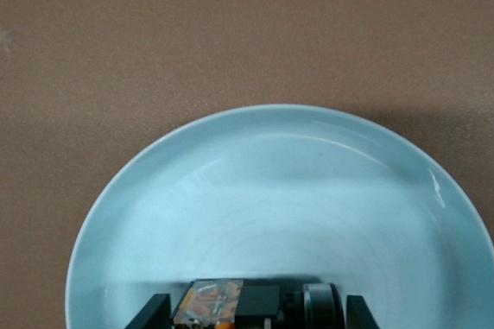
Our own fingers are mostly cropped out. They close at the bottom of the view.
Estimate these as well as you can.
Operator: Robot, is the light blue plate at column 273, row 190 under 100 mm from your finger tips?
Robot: Yes
